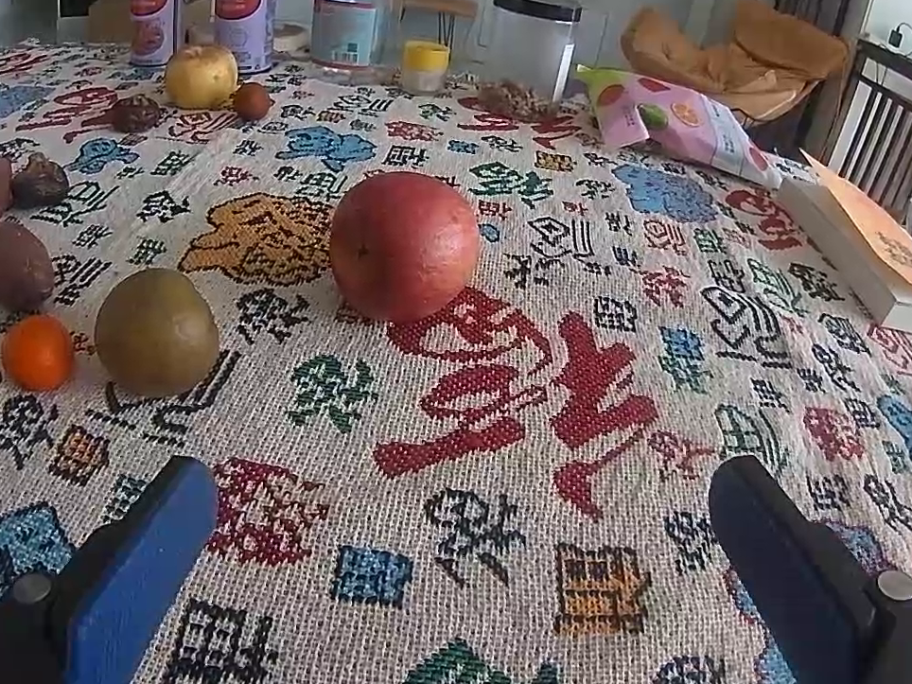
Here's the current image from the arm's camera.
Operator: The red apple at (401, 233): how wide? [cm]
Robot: About 6.4 cm
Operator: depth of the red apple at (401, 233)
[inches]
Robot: About 8.9 in
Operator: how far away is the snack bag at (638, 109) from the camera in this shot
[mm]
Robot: About 486 mm
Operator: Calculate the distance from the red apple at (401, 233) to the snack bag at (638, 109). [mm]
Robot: About 347 mm
